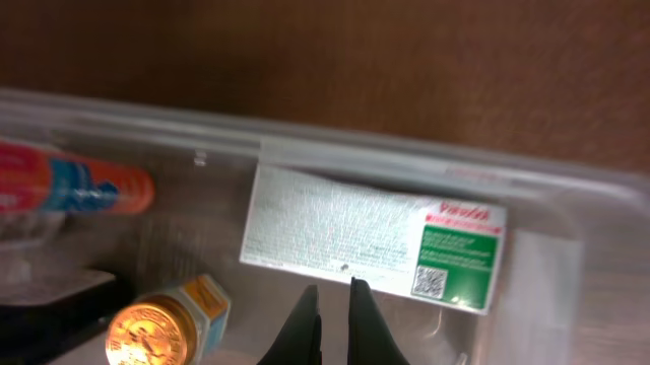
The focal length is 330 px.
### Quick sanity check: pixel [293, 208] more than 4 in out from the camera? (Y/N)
Y.

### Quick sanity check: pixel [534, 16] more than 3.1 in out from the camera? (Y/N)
Y.

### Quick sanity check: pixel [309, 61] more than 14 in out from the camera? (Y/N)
N.

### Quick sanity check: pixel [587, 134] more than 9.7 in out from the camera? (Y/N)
N.

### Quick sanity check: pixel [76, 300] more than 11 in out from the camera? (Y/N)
N.

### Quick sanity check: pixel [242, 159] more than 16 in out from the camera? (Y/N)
N.

